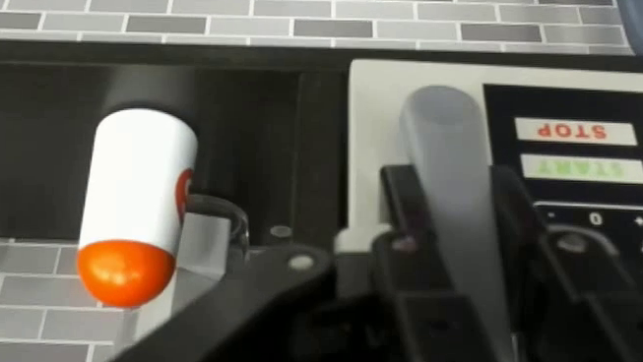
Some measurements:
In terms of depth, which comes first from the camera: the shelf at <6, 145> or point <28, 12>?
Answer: the shelf at <6, 145>
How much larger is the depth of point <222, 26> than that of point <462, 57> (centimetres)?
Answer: approx. 16.9 centimetres
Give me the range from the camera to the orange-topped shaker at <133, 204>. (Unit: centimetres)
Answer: approx. 21.4 centimetres
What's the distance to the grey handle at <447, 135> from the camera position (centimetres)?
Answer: approx. 17.0 centimetres
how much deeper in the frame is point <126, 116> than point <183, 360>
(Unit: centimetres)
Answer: approx. 12.5 centimetres
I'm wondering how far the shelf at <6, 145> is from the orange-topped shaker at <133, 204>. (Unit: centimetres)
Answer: approx. 6.4 centimetres
